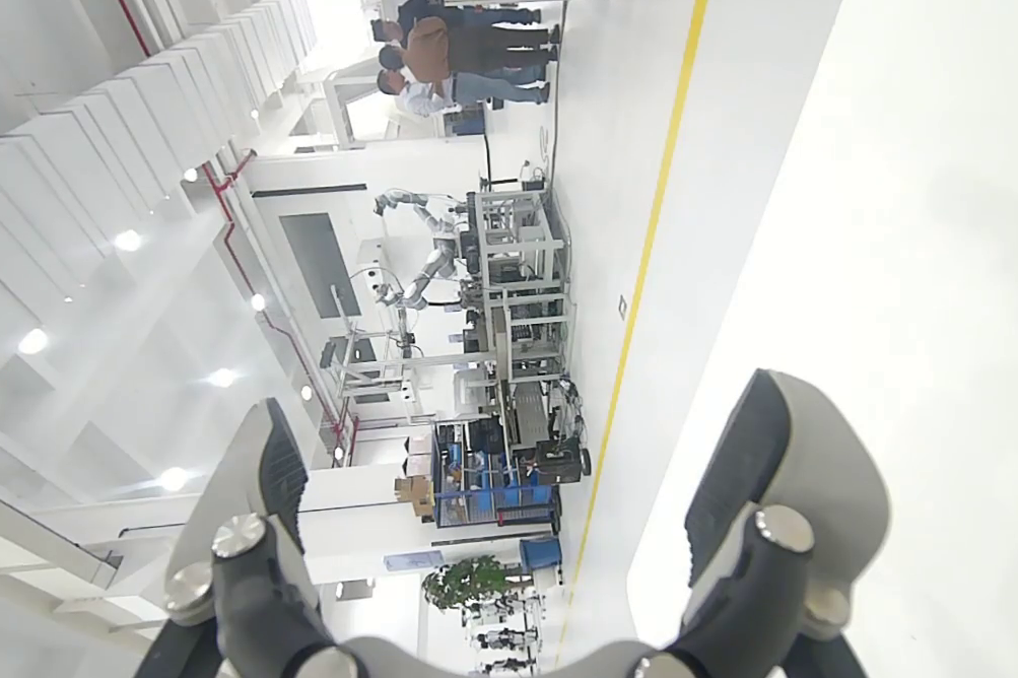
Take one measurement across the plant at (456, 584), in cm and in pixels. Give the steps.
Real size ≈ 106.3 cm
Edge pixels: (425, 596), (504, 567)
Size in the image = sqrt((504 - 425)^2 + (596 - 567)^2) = 84 px
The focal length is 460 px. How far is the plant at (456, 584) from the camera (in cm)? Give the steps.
Depth = focal length * real size / size in the image = 460 * 106.3 / 84 = 582.1 cm
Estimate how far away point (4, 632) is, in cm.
328.8
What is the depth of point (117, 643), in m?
4.292
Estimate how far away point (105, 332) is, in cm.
372.7
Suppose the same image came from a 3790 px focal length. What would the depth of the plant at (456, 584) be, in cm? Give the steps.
Depth = focal length * real size / size in the image = 3790 * 106.3 / 84 = 4796.2 cm
